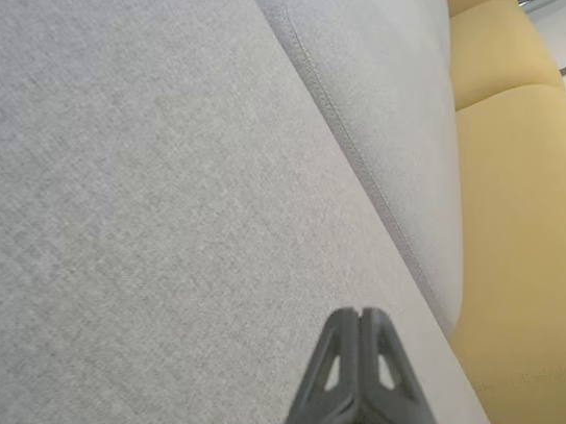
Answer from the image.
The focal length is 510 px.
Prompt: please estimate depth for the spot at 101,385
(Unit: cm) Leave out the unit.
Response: 16.3

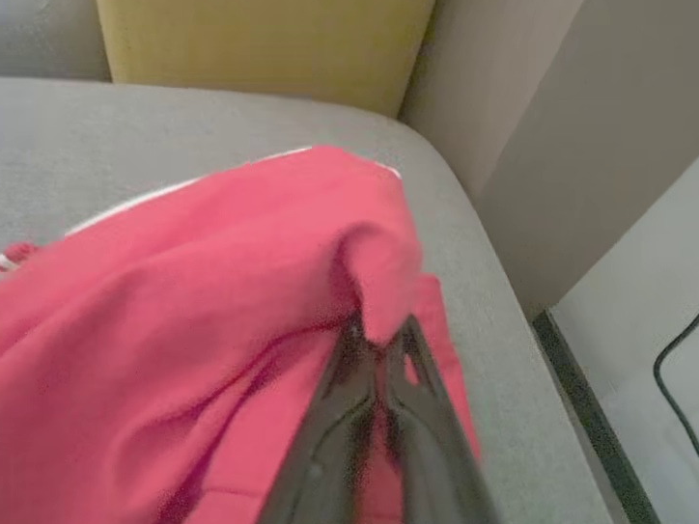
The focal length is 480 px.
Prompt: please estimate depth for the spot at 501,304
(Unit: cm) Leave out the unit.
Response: 30.2

